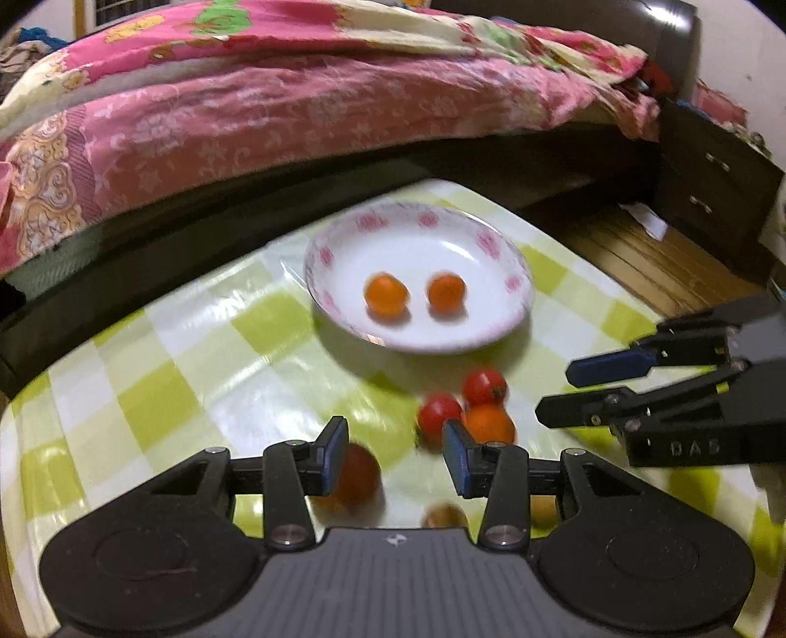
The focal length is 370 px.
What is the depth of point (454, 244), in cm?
33.5
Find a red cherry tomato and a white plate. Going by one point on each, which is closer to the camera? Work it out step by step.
Red cherry tomato: at (484, 386), depth: about 21.8 cm
White plate: at (407, 240), depth: about 33.7 cm
Comparison: 21.8 < 33.7
Closer to the camera: red cherry tomato
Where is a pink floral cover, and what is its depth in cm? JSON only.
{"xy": [258, 85], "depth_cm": 25.4}
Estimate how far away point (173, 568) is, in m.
0.04
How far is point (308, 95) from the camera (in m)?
0.28
